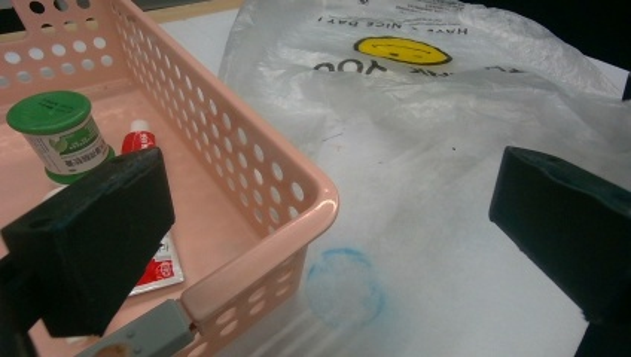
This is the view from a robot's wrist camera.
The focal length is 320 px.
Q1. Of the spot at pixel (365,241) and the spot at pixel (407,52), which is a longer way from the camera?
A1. the spot at pixel (407,52)

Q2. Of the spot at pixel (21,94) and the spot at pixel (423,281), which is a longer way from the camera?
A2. the spot at pixel (21,94)

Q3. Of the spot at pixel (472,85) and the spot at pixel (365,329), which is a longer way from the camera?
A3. the spot at pixel (472,85)

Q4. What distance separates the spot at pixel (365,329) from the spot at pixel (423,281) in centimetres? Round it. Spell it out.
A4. five centimetres

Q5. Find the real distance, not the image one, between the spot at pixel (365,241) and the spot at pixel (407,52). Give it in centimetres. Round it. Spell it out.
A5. twenty-eight centimetres

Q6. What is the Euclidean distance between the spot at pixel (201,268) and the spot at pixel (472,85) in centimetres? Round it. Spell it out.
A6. thirty-four centimetres

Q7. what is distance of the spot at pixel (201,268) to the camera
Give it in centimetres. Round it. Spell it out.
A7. eighteen centimetres

